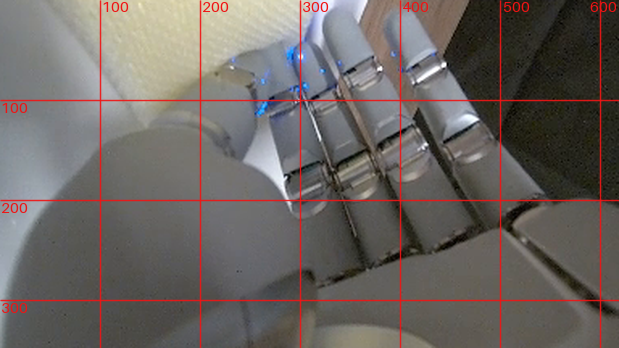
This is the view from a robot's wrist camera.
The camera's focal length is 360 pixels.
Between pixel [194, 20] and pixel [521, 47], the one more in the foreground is pixel [194, 20].
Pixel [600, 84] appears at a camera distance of 32.4 cm.
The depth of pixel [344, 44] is 12.7 cm.
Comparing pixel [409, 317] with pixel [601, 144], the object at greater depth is pixel [601, 144].
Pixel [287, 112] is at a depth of 12.3 cm.
